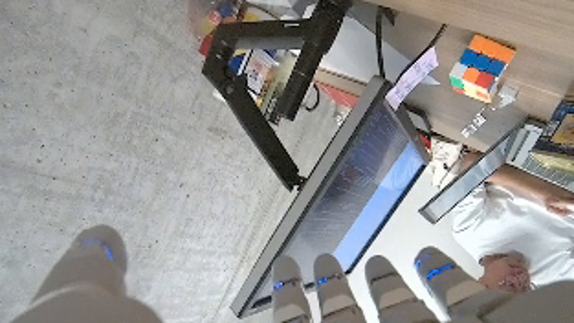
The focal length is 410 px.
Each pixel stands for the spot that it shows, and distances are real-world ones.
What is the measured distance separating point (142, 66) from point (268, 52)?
323 mm

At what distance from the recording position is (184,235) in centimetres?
140.9

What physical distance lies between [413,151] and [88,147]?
2.554 ft

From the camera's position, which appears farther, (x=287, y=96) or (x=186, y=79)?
(x=186, y=79)

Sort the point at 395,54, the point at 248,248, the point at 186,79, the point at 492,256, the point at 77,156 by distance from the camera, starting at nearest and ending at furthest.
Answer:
1. the point at 395,54
2. the point at 77,156
3. the point at 186,79
4. the point at 492,256
5. the point at 248,248

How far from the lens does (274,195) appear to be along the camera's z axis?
5.869 feet

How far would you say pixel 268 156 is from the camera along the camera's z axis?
0.86 meters

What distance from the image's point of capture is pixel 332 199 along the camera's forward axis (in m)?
0.63

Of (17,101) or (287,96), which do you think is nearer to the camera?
(287,96)

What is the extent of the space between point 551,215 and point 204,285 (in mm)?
1287

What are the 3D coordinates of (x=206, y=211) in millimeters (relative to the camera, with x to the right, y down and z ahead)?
(-296, 172, 1458)

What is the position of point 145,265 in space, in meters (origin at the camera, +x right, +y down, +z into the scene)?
(-0.480, 0.322, 1.313)

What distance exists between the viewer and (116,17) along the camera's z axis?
3.212 ft

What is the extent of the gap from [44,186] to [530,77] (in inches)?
39.71

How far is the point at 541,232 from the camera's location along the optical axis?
1469 millimetres

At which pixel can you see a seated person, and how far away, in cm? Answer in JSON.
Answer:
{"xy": [525, 235], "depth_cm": 149.1}

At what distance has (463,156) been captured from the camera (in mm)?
1555

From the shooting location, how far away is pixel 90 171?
1048mm
